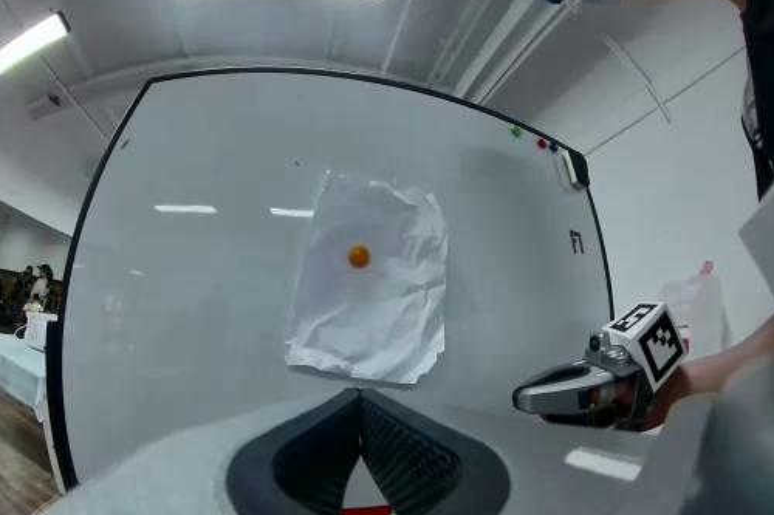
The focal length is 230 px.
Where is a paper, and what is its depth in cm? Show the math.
Position in the image: (372, 282)
Endpoints: (299, 266), (445, 294)
Size in pixels = sqrt((445 - 299)^2 + (294 - 266)^2) = 149 px
Physical size ≈ 21.3 cm
Depth = focal length * physical size / size in pixels = 230 * 21.3 / 149 = 32.9 cm
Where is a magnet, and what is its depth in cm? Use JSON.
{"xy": [358, 254], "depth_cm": 33.6}
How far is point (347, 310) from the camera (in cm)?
31.8
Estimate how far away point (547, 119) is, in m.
1.171
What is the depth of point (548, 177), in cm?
46.2
